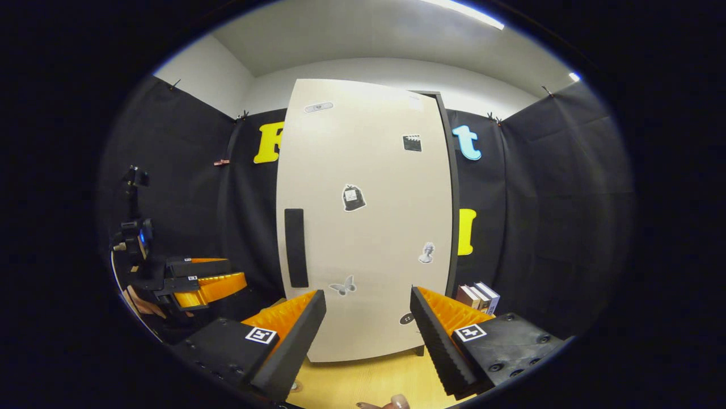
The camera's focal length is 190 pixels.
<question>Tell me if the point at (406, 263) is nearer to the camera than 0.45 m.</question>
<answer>yes</answer>
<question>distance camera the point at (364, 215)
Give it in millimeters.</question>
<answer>About 338 mm.</answer>
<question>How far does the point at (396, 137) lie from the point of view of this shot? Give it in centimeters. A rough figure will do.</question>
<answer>35 cm, roughly.</answer>
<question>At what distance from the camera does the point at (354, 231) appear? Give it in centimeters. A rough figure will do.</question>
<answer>33 cm.</answer>
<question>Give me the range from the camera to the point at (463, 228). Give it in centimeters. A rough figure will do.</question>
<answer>Estimated at 91 cm.</answer>
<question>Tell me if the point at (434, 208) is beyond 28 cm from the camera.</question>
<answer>yes</answer>
